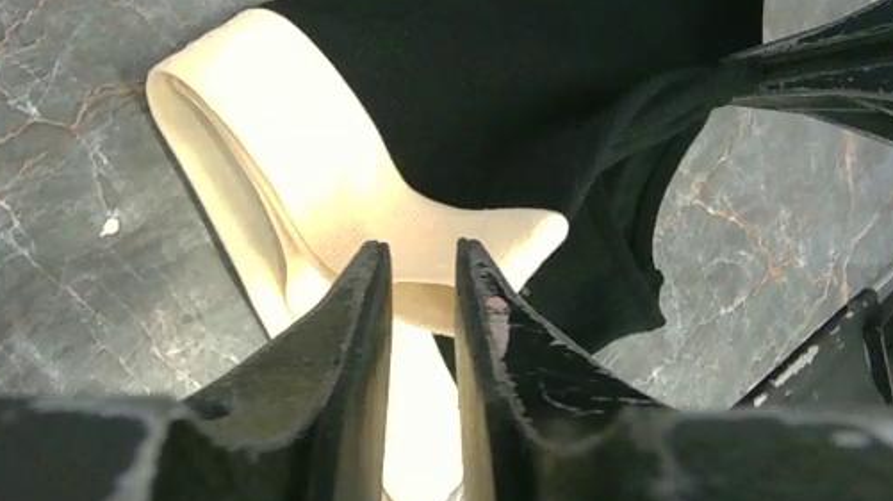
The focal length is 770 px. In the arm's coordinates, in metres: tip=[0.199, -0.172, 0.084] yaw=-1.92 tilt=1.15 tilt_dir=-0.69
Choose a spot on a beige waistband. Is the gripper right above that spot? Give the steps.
Beige waistband: at (264, 125)
Going straight down, the gripper lands at: (275, 258)
Offset right in the image ≈ -0.009 m
Offset up in the image ≈ 0.032 m
Image right, in the arm's axes = (cos(yaw), sin(yaw)) = (cos(-1.92), sin(-1.92)) = (-0.342, -0.940)
Image up, in the arm's axes = (-sin(yaw), cos(yaw)) = (0.940, -0.342)
Move = offset right × image right + offset up × image up = -0.009 × (-0.342, -0.940) + 0.032 × (0.940, -0.342) = (0.033, -0.002) m
New position = tip + move = (0.199, -0.172) + (0.033, -0.002) = (0.232, -0.174) m
Length of the move = √(0.033² + (-0.002)²) = 0.033 m
Lined up (within 0.02 m)? 0.033 ≥ 0.02, so no
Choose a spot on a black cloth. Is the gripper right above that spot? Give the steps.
Black cloth: at (516, 32)
Going straight down, the gripper lands at: (275, 258)
Offset right in the image ≈ 0.085 m
Offset up in the image ≈ 0.076 m
Image right, in the arm's axes = (cos(yaw), sin(yaw)) = (cos(-1.92), sin(-1.92)) = (-0.342, -0.940)
Image up, in the arm's axes = (-sin(yaw), cos(yaw)) = (0.940, -0.342)
Move = offset right × image right + offset up × image up = 0.085 × (-0.342, -0.940) + 0.076 × (0.940, -0.342) = (0.042, -0.106) m
New position = tip + move = (0.199, -0.172) + (0.042, -0.106) = (0.241, -0.278) m
Length of the move = √(0.042² + (-0.106)²) = 0.114 m
Lined up (within 0.02 m)? 0.114 ≥ 0.02, so no
